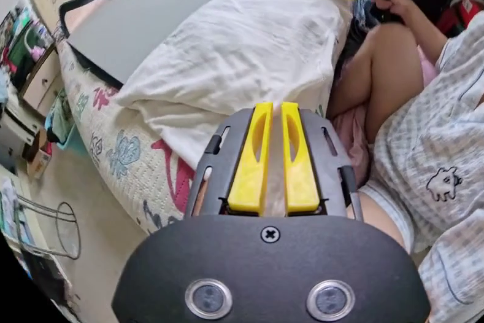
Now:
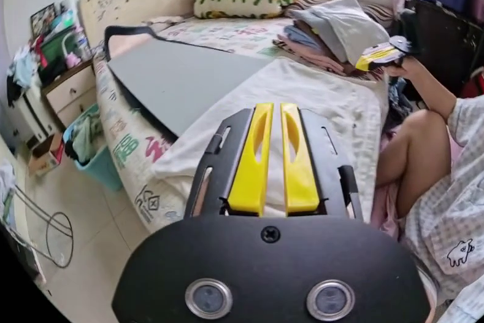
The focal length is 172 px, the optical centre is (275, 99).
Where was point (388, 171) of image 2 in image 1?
[353, 92]
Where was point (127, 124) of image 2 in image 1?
[81, 85]
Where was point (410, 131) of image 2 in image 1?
[373, 46]
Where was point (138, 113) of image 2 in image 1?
[89, 72]
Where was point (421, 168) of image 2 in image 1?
[387, 85]
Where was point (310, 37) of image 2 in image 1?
out of view
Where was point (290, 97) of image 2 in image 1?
[223, 14]
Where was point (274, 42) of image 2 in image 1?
out of view
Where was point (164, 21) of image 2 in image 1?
out of view
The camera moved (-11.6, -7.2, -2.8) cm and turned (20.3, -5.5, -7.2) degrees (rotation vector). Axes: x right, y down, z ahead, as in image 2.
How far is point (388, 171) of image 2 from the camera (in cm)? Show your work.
Same point in image 1: (353, 92)
Lens distortion: too large to triangulate
Estimated depth ≈ 52.6 cm
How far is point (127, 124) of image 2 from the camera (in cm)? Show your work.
Same point in image 1: (81, 85)
Lens distortion: too large to triangulate
Estimated depth ≈ 43.6 cm
